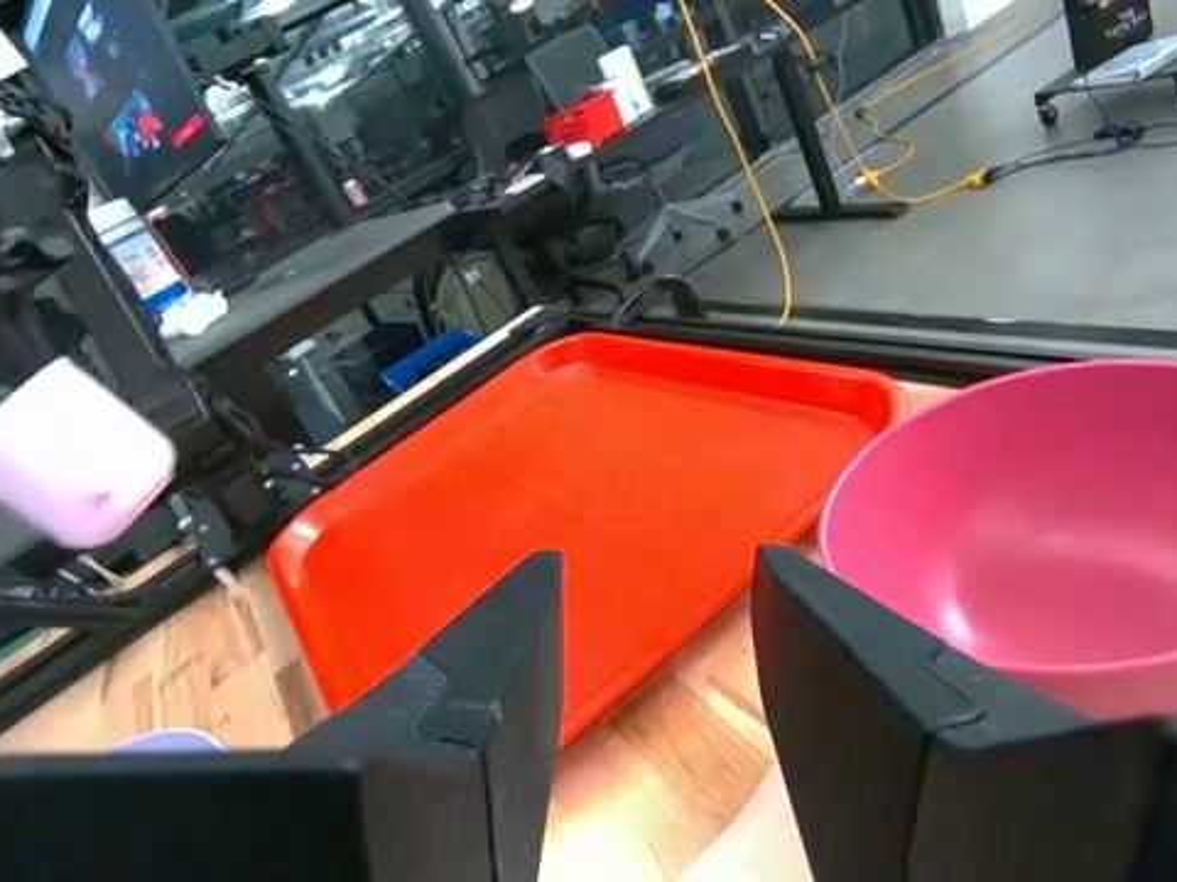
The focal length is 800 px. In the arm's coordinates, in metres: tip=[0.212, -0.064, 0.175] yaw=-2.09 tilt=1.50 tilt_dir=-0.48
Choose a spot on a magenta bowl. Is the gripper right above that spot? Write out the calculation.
Magenta bowl: pixel (1077, 530)
Going straight down, the gripper lands: below the picture
Error right in the picture ~ 0.115 m
Error up in the picture ~ 0.174 m
Picture right, in the arm's axes = (cos(yaw), sin(yaw)) = (cos(-2.09), sin(-2.09)) = (-0.496, -0.868)
Picture up, in the arm's axes = (-sin(yaw), cos(yaw)) = (0.868, -0.496)
Move = error right * picture right + error up * picture up = 0.115 * (-0.496, -0.868) + 0.174 * (0.868, -0.496) = (0.094, -0.186) m
New position = tip + move = (0.212, -0.064) + (0.094, -0.186) = (0.306, -0.250) m
Length of the move = sqrt(0.094**2 + (-0.186)**2) = 0.208 m
Lined up (within 0.02 m)? 0.208 >= 0.02, so no
